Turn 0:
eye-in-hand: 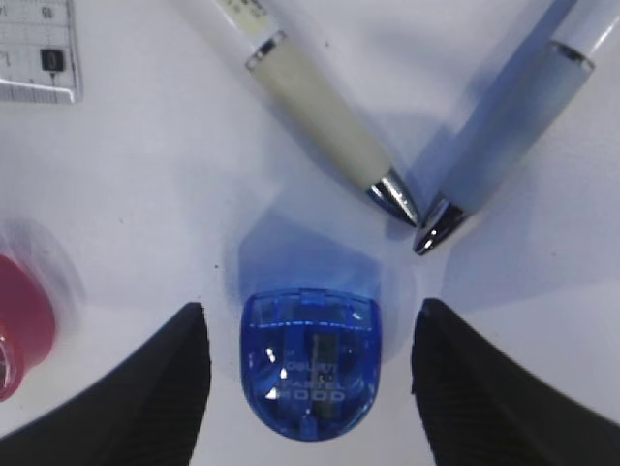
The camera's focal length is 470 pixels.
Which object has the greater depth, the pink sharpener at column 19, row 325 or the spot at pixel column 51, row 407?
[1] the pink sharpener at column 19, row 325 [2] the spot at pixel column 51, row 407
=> 2
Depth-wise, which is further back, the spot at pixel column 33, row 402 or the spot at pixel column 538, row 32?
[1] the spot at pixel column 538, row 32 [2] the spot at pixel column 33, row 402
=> 2
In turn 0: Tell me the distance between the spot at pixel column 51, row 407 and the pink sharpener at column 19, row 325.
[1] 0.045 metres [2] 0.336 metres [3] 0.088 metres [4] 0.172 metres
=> 1
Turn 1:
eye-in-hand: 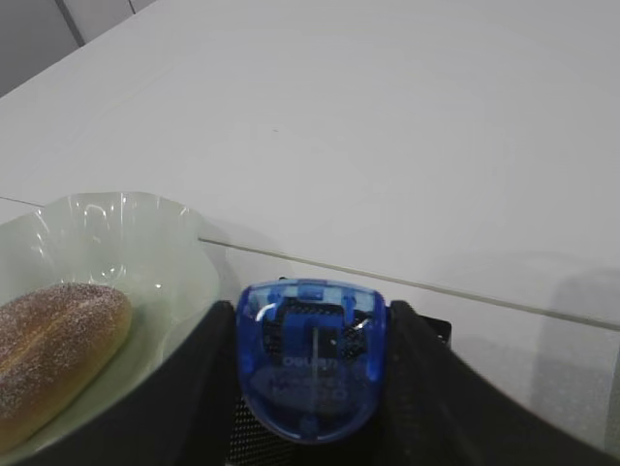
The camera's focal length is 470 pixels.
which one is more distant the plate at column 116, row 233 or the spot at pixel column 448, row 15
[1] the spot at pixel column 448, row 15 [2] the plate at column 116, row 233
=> 1
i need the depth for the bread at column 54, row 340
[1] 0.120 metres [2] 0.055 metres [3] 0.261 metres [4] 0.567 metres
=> 3
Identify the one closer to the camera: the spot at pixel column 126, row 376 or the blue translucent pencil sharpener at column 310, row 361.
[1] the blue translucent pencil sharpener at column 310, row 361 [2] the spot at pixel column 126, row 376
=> 1
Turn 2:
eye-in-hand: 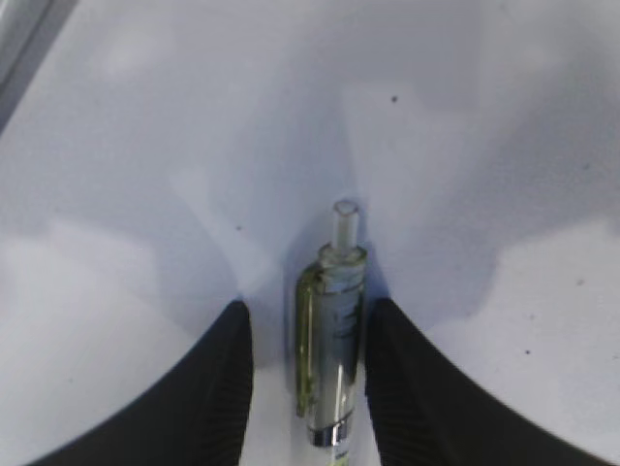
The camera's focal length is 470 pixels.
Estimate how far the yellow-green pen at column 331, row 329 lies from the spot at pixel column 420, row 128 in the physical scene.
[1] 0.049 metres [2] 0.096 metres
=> 1
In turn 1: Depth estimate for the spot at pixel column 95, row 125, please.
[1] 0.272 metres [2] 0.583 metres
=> 2
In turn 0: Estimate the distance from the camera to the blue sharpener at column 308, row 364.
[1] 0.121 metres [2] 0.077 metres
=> 1
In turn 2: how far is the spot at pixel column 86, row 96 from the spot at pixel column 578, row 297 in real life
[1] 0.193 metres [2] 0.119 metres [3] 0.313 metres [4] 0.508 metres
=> 2
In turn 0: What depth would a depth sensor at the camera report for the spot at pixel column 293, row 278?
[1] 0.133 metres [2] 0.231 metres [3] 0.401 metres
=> 1
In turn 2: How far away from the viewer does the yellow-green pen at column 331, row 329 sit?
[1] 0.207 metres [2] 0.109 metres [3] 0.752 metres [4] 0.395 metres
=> 2
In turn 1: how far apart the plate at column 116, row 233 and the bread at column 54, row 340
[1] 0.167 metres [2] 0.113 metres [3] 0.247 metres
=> 2
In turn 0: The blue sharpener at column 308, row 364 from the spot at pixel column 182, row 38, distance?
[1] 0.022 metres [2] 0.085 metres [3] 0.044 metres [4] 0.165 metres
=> 2
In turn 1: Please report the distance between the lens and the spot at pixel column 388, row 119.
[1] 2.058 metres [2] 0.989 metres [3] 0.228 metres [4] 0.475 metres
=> 4
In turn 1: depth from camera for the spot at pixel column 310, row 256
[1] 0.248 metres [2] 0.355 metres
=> 2
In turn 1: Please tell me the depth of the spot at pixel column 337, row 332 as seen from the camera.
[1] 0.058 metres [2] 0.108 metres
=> 2
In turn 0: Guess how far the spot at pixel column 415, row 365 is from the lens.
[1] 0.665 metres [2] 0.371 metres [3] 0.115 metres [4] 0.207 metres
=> 3
